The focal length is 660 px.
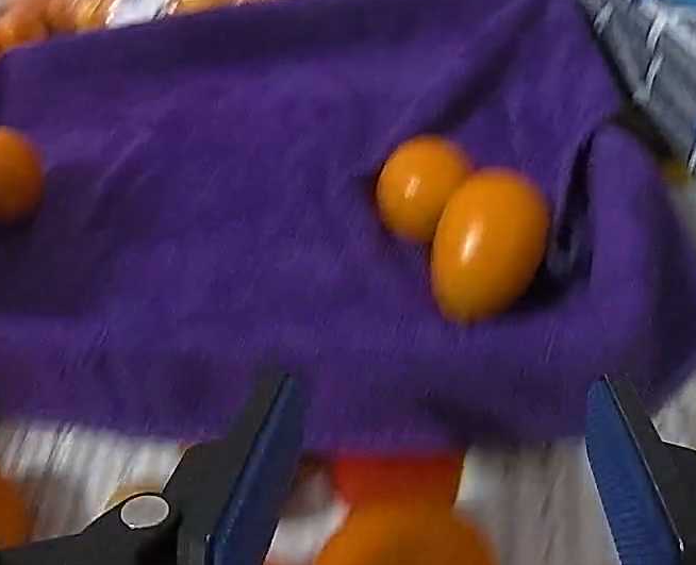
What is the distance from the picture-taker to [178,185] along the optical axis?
0.27m

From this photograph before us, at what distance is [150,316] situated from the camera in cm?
21.7

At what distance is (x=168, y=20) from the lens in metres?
0.32

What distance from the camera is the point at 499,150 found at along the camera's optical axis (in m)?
0.23

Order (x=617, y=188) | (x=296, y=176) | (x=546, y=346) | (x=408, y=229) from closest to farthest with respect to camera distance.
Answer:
(x=546, y=346) < (x=617, y=188) < (x=408, y=229) < (x=296, y=176)

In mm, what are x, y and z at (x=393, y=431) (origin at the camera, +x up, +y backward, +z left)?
(-37, -161, -11)

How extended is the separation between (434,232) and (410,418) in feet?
0.21

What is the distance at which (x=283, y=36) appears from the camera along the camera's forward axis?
1.000 feet

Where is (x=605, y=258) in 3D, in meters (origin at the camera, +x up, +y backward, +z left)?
(0.006, -0.160, -0.066)

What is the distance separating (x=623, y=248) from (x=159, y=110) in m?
0.24

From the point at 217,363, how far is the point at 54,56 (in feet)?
0.87

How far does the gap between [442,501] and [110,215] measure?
0.588 feet

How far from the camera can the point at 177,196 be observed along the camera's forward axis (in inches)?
10.26

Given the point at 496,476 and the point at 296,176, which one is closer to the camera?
the point at 496,476

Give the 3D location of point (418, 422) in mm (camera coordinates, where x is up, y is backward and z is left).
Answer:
(-35, -158, -17)

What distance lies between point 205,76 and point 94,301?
145mm

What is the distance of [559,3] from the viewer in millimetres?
252

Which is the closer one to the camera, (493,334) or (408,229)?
(493,334)

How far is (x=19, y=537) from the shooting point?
163 mm

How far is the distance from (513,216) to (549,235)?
13 mm

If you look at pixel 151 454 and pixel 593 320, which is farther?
pixel 151 454

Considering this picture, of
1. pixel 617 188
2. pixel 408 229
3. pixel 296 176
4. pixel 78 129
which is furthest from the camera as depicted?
pixel 78 129

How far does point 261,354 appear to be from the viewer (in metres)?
0.16
